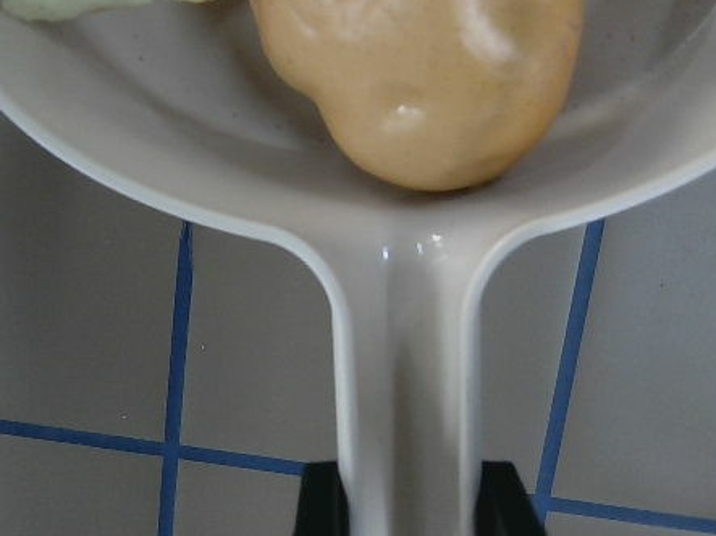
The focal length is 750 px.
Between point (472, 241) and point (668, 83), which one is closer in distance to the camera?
point (472, 241)

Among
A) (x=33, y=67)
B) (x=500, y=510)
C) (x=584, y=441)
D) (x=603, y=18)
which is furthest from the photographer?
(x=584, y=441)

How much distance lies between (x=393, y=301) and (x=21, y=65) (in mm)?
97

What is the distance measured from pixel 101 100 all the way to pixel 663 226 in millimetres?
346

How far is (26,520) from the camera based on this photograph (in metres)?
0.510

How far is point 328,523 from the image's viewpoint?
134 mm

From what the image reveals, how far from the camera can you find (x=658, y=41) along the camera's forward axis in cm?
19.2

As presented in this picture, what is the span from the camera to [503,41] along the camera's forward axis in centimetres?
14.7

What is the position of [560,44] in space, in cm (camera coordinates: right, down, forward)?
(4.2, -4.6, 15.3)

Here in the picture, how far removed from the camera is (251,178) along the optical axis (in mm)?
175

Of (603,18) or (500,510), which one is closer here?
(500,510)

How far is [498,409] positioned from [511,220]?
1.099 ft

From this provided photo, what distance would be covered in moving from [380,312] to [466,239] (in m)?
0.023

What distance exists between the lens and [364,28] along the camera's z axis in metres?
0.150

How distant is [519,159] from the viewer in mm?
166

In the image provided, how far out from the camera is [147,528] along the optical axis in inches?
19.90

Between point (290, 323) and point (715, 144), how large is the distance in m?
0.337

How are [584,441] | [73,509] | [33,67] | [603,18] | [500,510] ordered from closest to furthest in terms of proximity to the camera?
[500,510]
[33,67]
[603,18]
[584,441]
[73,509]

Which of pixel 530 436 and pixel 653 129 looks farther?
pixel 530 436

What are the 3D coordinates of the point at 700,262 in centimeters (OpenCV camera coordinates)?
(19.7, -0.3, 43.4)

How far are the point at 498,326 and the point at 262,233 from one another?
1.050 feet

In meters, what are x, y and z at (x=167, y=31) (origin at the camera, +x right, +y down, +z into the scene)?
(-0.050, -0.062, 0.196)

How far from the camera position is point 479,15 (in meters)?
0.145
